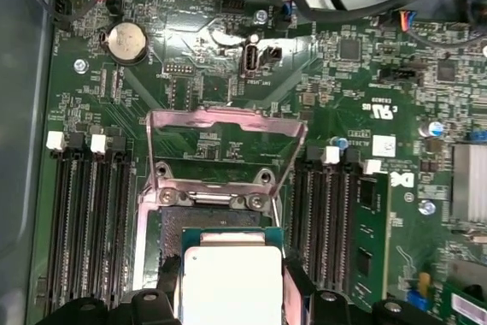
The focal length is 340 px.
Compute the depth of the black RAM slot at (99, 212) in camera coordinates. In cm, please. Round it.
18
